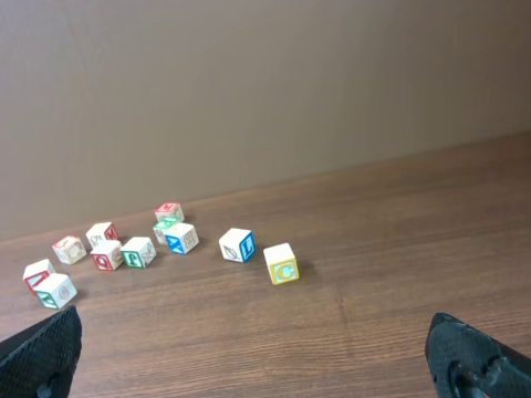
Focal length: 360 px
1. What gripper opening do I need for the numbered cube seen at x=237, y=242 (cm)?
4.5 centimeters
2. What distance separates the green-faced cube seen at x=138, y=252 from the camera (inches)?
18.4 inches
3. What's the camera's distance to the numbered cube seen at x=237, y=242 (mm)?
431 millimeters
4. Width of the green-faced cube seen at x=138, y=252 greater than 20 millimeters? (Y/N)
Y
